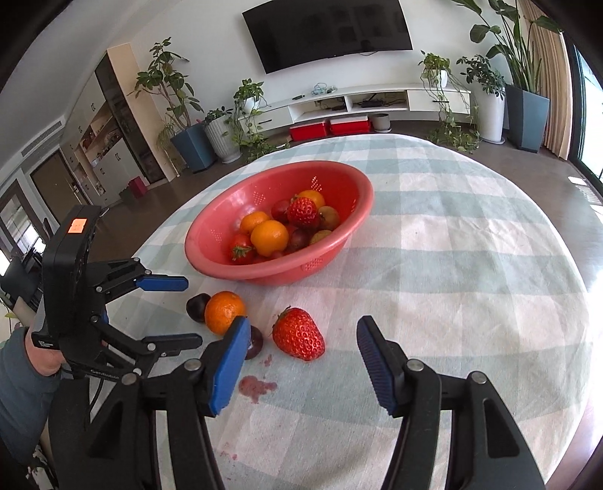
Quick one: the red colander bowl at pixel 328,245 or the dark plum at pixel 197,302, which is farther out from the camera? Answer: dark plum
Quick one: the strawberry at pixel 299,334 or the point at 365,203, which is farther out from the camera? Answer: point at 365,203
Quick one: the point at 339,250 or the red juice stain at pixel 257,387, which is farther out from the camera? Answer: point at 339,250
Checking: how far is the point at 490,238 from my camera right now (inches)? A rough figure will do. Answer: 7
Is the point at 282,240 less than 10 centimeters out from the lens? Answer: no
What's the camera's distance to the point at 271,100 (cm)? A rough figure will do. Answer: 220
